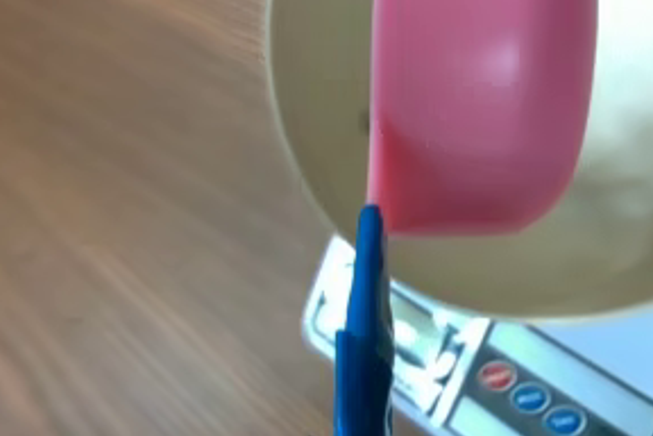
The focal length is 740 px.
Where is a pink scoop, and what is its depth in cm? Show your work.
Position in the image: (481, 62)
Edges: (372, 34), (594, 42)
Size in the image = sqrt((594 - 372)^2 + (42 - 34)^2) = 222 px
Physical size ≈ 3.4 cm
Distance from the camera = focal length * physical size / size in the image = 740 * 3.4 / 222 = 11.3 cm
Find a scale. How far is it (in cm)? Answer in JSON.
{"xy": [563, 403], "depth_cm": 25.6}
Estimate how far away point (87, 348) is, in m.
0.435
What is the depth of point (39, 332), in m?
0.461
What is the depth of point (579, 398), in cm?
25.2
